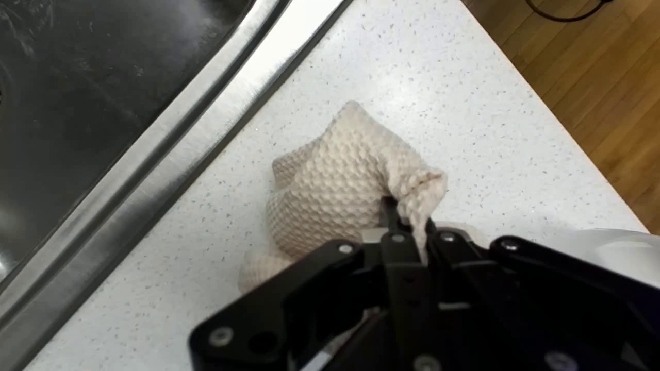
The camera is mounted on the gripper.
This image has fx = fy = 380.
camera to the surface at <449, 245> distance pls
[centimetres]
The depth is 12.4 centimetres.

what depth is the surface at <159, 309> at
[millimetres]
Close to 300 millimetres.

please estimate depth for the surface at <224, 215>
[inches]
Maybe 11.7 inches.

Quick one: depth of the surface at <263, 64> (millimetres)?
Around 281 millimetres.

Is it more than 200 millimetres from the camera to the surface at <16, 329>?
yep

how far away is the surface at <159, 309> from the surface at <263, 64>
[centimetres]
Best guess: 20.8 centimetres.

